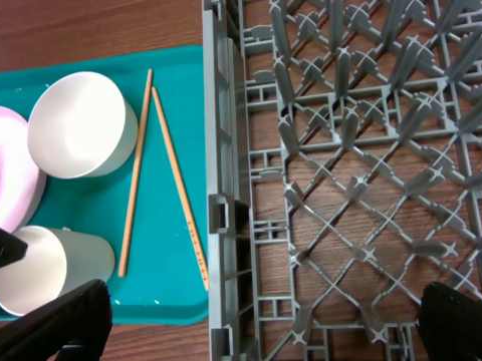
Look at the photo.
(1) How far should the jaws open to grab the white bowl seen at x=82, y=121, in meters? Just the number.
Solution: 0.118
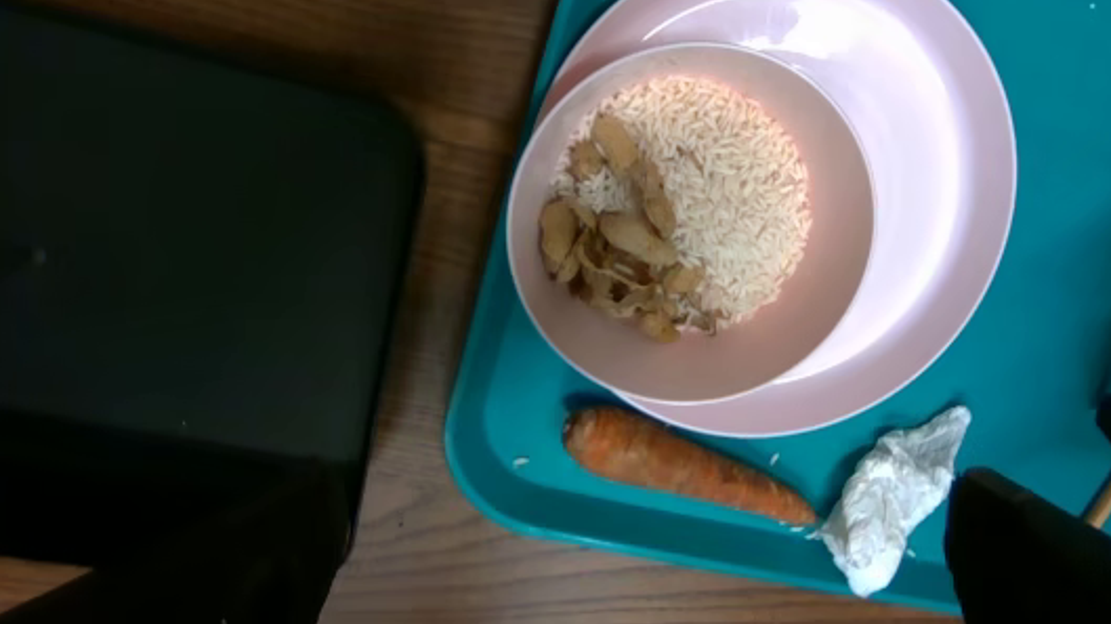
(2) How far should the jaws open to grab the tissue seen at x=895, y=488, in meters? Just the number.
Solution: 0.038
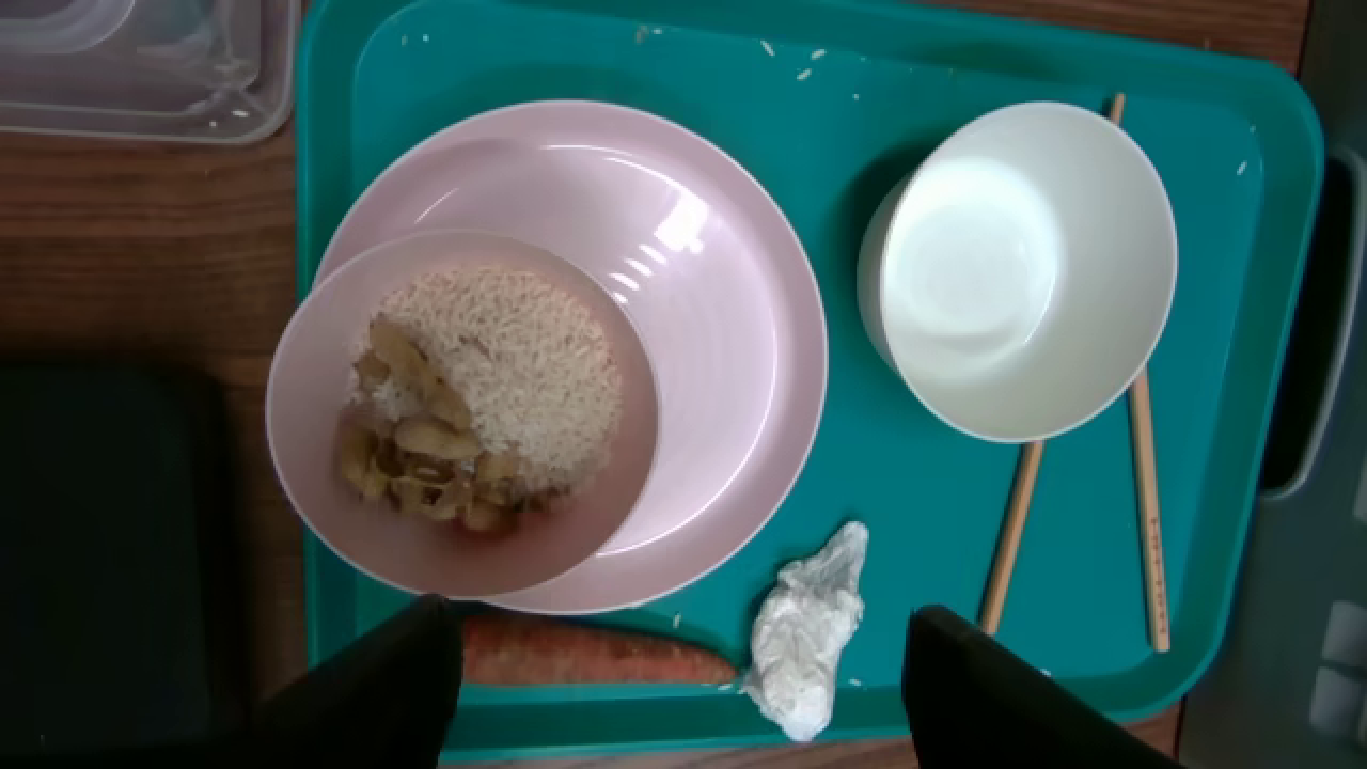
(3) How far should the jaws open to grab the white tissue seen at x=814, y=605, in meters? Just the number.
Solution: 0.037
